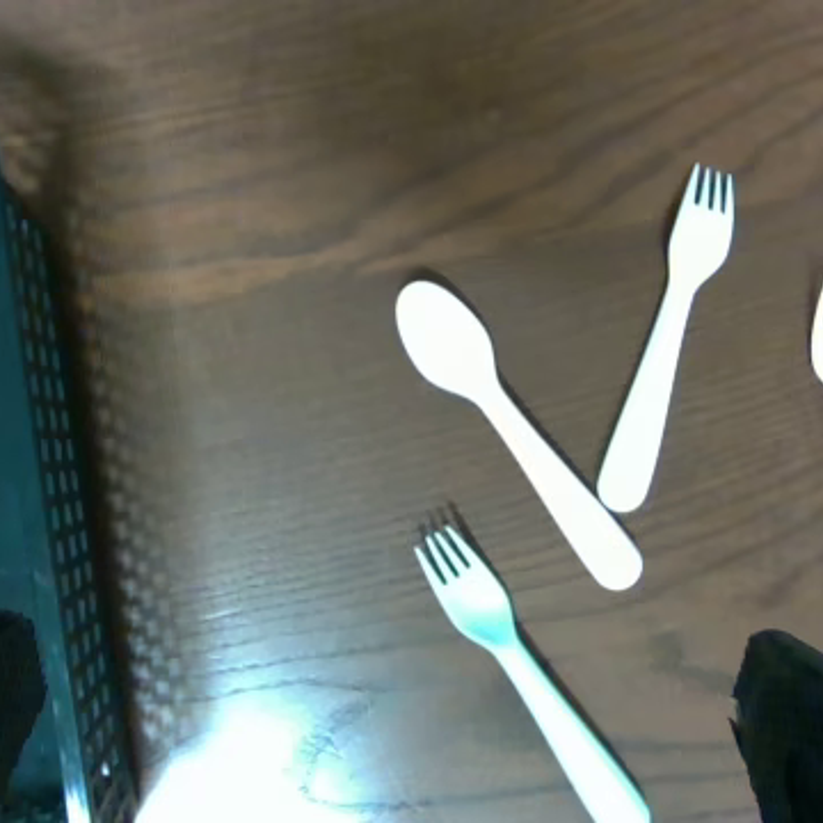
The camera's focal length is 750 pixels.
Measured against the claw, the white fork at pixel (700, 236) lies right.
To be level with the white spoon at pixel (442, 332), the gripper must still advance 23.0 centimeters.
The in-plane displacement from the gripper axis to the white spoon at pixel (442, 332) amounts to 2.4 centimeters to the right and 3.1 centimeters down.
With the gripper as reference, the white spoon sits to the right.
